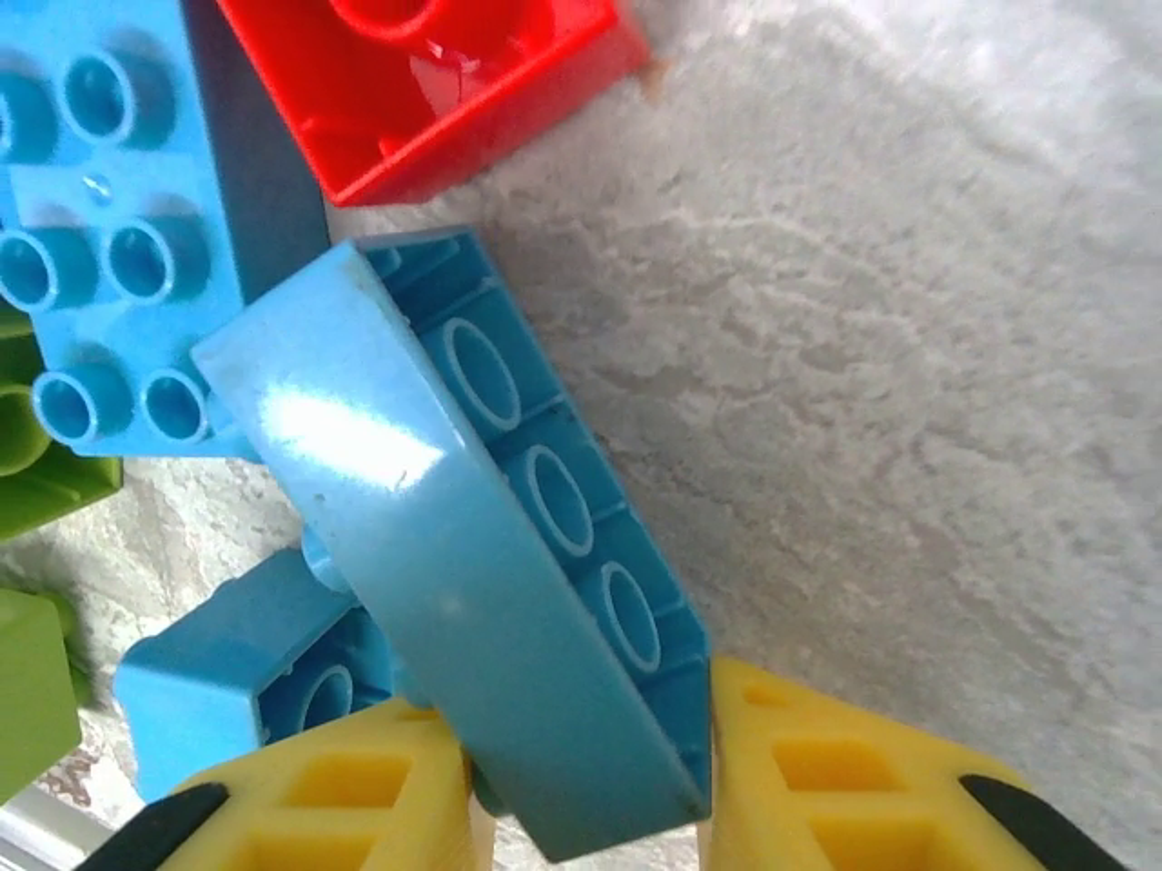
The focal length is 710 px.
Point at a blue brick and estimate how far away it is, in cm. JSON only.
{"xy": [413, 418], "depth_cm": 6.0}
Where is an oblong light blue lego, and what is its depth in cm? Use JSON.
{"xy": [280, 654], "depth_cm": 8.7}
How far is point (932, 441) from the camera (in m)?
0.08
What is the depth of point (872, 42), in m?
0.07
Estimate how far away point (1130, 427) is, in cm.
7.7
